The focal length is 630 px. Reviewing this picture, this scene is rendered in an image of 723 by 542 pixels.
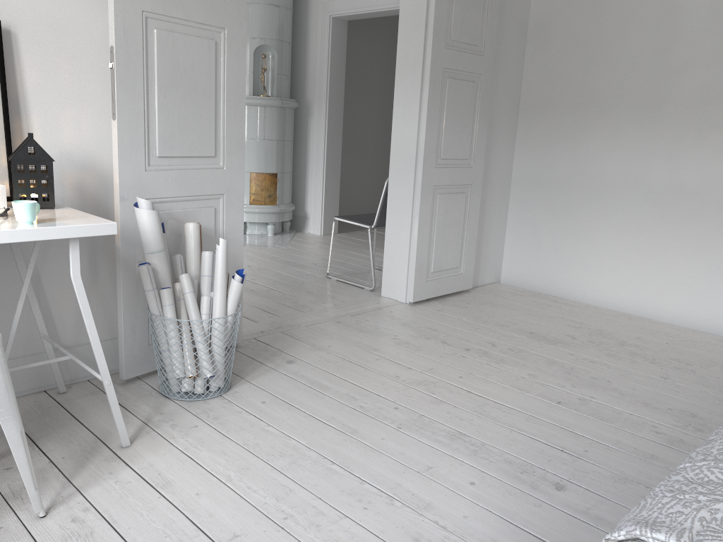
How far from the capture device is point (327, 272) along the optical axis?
15.4 ft

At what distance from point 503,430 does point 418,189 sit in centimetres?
187

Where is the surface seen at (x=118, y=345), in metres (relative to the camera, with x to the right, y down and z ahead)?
(-1.06, 0.33, 2.72)

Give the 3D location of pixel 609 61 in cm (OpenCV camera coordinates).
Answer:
(163, -136, 410)

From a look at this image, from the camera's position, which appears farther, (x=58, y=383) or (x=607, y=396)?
(x=607, y=396)

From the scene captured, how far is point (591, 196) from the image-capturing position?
430 centimetres

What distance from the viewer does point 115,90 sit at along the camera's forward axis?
2349 mm

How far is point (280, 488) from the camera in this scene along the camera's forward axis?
76.1 inches

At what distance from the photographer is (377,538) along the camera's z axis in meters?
1.72

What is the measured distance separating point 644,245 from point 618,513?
2.58 m

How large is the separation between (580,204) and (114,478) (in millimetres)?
3508

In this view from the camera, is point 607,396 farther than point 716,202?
No

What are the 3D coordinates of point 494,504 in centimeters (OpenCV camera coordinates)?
(41, 72, 192)

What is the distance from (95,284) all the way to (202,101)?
89 centimetres

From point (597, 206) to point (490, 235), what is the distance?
78cm

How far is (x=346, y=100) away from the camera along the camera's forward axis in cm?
744

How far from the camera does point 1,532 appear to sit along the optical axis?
65.4 inches

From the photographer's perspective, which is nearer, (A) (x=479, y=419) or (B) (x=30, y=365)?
(B) (x=30, y=365)

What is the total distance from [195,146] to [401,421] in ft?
4.72

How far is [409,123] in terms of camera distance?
12.8 feet

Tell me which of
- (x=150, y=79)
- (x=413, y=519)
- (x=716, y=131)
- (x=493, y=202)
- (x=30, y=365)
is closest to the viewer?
(x=413, y=519)

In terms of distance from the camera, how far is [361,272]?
4.91 m

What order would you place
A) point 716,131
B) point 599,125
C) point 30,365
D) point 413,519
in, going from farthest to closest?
point 599,125 → point 716,131 → point 30,365 → point 413,519
